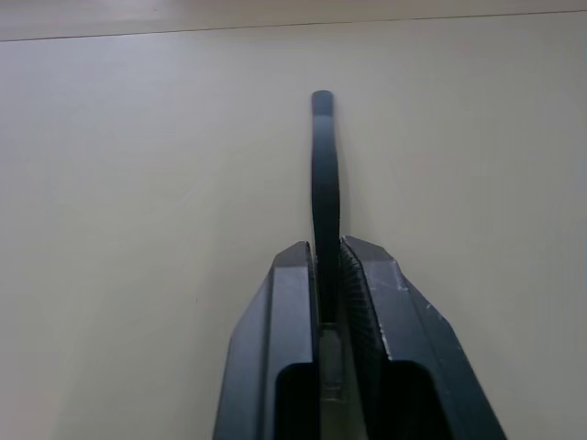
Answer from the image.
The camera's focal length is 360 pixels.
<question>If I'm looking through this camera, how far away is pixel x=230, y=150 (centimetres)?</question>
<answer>12.3 centimetres.</answer>
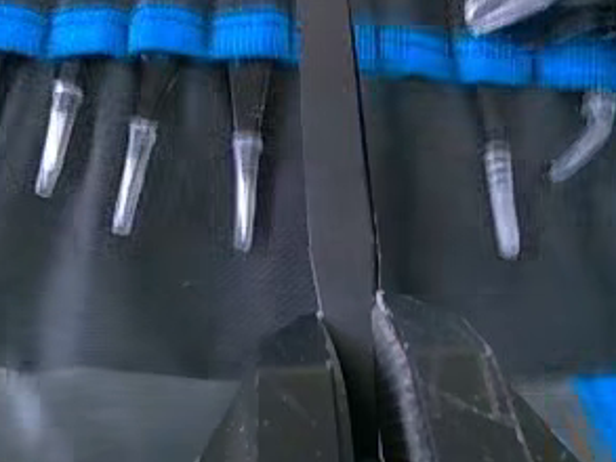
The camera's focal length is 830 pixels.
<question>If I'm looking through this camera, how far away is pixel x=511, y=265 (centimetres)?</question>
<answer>17.9 centimetres.</answer>
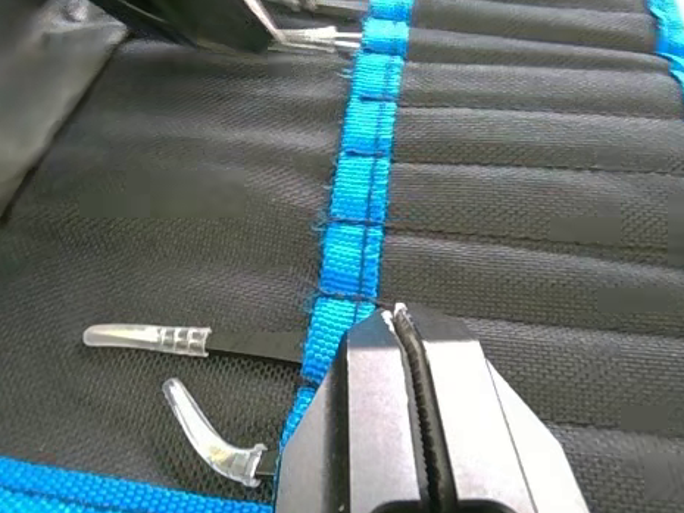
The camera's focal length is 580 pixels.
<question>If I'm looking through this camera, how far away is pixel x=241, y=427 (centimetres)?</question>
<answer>10.8 centimetres.</answer>
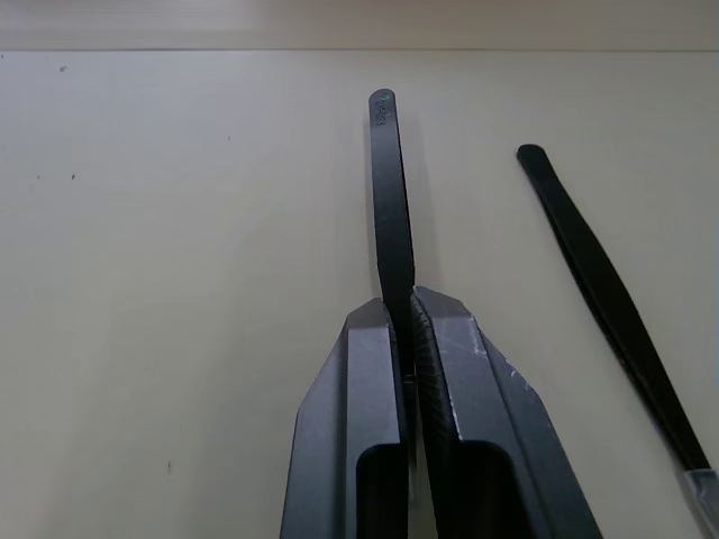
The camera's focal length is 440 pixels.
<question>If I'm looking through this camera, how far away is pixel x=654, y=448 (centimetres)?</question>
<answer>8.5 centimetres.</answer>
